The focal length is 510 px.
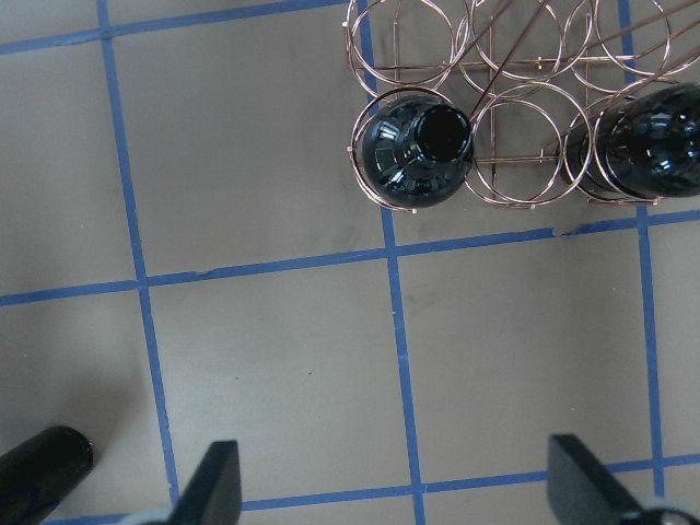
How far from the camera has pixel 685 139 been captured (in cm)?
30.3

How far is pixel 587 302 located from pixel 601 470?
0.396 metres

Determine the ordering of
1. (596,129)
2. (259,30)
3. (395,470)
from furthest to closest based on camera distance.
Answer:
(395,470) → (259,30) → (596,129)

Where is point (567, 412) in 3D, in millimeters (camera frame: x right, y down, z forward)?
(206, 150, 494)

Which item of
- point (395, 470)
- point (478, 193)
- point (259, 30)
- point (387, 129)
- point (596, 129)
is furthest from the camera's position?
point (395, 470)

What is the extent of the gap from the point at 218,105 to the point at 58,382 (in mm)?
319

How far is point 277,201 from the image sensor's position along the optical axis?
48.3 cm

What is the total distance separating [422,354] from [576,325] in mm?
150

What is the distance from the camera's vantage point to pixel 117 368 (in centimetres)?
50.3

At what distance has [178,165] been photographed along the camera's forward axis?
0.482 meters

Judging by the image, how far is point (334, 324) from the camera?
49.2cm

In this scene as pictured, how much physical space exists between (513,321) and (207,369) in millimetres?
303

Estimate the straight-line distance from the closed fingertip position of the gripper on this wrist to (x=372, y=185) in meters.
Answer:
0.202

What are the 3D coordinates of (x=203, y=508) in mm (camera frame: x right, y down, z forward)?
(-34, 55, 111)

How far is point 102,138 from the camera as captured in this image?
0.482 metres

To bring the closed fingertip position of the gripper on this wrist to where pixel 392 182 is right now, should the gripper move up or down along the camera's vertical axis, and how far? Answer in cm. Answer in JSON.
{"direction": "up", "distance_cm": 10.7}

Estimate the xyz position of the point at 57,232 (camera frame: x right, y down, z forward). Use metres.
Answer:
(-0.292, -0.026, 0.492)

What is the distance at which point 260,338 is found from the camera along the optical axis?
496 millimetres

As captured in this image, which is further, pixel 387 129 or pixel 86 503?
pixel 86 503

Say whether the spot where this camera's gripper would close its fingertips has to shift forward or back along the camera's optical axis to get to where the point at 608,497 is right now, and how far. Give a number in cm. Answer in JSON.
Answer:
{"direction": "back", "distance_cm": 4.9}

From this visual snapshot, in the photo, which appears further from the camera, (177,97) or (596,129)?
(177,97)

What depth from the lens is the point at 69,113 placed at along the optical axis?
1.577 ft

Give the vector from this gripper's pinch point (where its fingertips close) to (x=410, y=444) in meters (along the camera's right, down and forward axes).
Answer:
(0.043, 0.124, 0.341)

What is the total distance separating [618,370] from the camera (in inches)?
19.22

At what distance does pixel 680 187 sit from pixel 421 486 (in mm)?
358

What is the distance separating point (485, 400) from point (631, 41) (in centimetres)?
36.2

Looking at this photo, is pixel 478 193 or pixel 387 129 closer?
pixel 387 129
